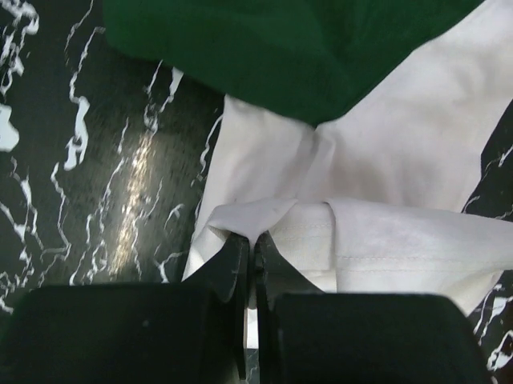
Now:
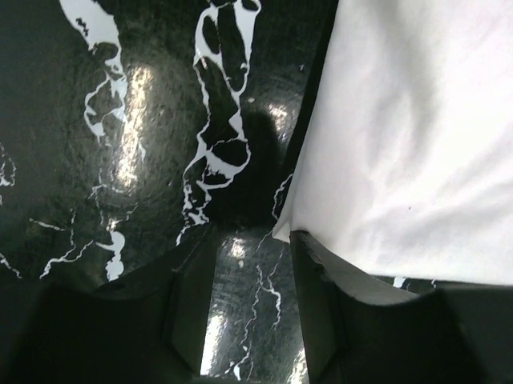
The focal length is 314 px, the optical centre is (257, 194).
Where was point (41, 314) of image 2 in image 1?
on the gripper
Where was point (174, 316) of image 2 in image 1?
on the gripper
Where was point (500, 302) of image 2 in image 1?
on the gripper
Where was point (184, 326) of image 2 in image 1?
on the gripper
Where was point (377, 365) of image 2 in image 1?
on the gripper
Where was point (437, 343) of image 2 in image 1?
on the gripper
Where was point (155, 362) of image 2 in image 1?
on the gripper
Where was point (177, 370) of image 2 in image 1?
on the gripper
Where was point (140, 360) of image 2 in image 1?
on the gripper
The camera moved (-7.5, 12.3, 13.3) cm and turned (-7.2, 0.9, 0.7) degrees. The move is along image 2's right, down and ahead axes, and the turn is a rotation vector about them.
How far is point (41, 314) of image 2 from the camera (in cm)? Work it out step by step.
Same point in image 1: it moves with the camera, so can't triangulate
Depth ≈ 3.6 cm
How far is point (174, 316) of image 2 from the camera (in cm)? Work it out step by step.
Same point in image 1: it moves with the camera, so can't triangulate
Depth ≈ 7.9 cm
